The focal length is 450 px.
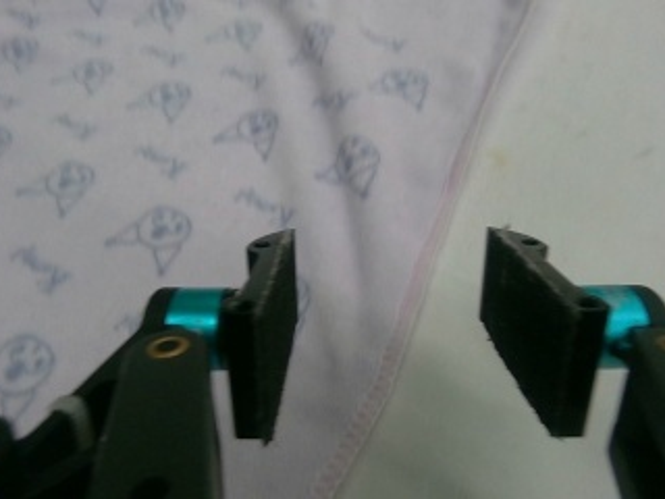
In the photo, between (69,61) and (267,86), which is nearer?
(267,86)

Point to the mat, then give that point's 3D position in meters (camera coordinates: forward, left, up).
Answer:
(614, 156), at (0.168, -0.107, 0.035)

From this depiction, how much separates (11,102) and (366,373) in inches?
8.79

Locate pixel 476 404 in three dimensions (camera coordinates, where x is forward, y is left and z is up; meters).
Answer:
(0.120, -0.039, -0.042)

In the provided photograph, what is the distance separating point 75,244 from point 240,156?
0.07 meters

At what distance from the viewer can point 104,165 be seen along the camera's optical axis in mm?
190

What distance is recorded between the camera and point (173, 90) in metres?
0.22

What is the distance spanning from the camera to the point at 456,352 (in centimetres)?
12.9

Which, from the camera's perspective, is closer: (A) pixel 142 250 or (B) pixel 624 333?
(B) pixel 624 333

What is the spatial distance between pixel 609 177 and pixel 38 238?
0.695ft

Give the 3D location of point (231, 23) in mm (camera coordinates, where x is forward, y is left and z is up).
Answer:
(250, 56, 125)

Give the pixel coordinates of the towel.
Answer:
(115, 136)

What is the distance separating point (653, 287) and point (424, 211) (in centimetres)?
7.5

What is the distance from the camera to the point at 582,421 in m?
0.07

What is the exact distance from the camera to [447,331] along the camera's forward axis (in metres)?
0.13

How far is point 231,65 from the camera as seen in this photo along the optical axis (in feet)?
0.74

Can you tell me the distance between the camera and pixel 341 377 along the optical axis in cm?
12.8

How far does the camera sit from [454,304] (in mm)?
138

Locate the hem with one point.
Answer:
(424,281)

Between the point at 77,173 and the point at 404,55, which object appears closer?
the point at 77,173
